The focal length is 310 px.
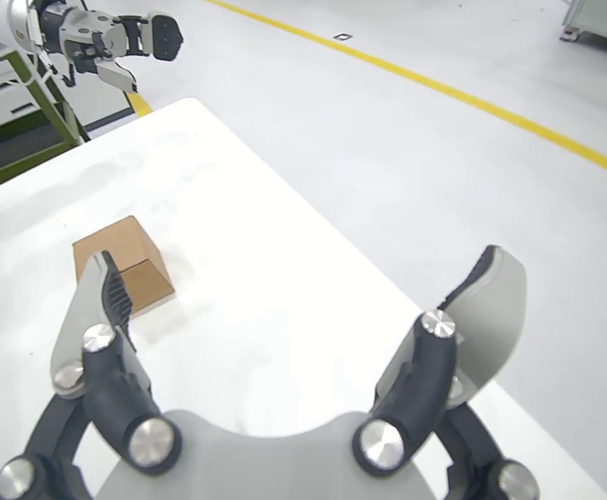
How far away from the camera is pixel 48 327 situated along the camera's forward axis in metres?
0.384

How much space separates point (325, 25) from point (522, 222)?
6.636 feet

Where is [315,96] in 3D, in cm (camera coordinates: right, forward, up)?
(6.9, 173.5, 91.2)

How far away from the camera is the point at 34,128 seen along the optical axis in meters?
0.902

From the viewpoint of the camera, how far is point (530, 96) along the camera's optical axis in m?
1.686

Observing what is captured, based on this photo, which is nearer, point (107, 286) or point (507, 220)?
point (107, 286)

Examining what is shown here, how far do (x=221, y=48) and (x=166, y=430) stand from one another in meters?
2.658

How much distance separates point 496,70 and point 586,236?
1.278m

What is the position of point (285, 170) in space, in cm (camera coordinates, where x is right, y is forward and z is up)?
(-8.7, 139.0, 37.4)

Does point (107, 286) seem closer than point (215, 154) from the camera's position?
Yes

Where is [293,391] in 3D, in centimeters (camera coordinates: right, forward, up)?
(-1.1, 33.5, -14.9)

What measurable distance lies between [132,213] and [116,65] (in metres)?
0.231

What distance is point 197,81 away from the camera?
186.8 cm

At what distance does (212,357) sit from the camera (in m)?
0.360

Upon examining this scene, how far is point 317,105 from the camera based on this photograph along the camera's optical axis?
1683 millimetres

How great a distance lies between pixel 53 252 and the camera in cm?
44.4

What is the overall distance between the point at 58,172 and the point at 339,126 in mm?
1320

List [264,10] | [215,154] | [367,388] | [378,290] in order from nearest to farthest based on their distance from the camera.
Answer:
1. [367,388]
2. [378,290]
3. [215,154]
4. [264,10]

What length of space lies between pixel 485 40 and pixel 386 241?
6.438 feet

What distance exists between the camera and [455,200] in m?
1.285

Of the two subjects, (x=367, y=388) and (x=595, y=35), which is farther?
(x=595, y=35)

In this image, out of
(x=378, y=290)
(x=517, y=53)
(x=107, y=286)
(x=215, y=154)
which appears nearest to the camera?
(x=107, y=286)

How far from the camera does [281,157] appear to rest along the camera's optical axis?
56.78 inches
